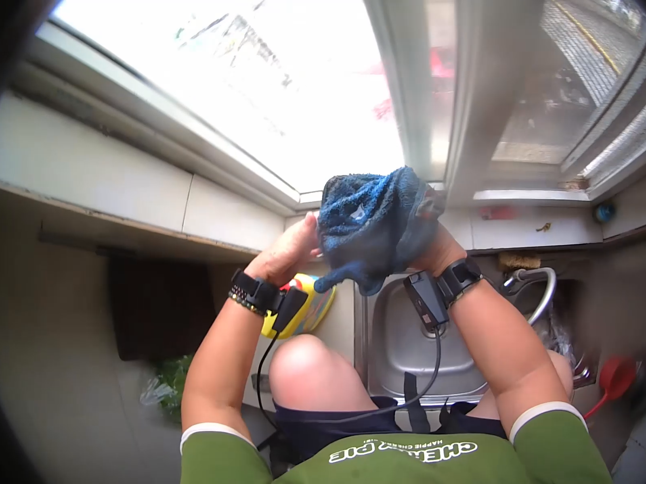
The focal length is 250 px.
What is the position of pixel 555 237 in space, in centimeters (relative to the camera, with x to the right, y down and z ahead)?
(53.3, -1.7, 38.7)

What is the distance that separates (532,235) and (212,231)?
2.233ft

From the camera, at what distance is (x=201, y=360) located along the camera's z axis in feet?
0.848

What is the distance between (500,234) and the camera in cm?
43.9

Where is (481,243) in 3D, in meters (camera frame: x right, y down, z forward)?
(0.340, 0.000, 0.458)

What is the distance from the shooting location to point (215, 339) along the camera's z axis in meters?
0.276

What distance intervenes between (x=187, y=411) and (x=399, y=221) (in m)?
0.355

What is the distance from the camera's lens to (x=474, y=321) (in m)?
0.236

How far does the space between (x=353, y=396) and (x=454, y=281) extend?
22.6cm

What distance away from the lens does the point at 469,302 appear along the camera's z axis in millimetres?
245

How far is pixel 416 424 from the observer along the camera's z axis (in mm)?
300

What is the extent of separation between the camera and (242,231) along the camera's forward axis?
0.509 m

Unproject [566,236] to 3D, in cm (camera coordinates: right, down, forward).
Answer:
(57.0, -2.1, 37.4)

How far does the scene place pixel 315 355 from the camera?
0.321 m

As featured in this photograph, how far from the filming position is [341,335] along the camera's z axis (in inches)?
24.56

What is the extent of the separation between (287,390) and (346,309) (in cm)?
35.9
